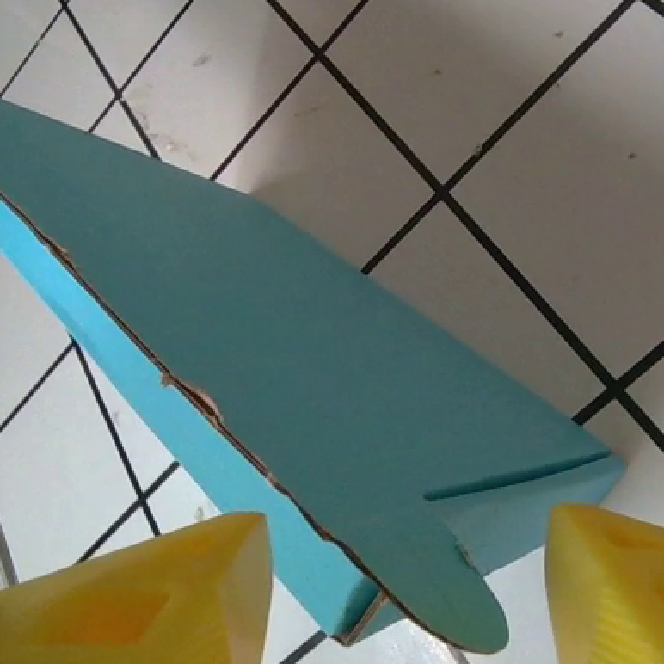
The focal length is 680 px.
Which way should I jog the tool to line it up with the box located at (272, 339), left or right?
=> left
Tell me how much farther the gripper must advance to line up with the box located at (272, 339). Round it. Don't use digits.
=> six centimetres
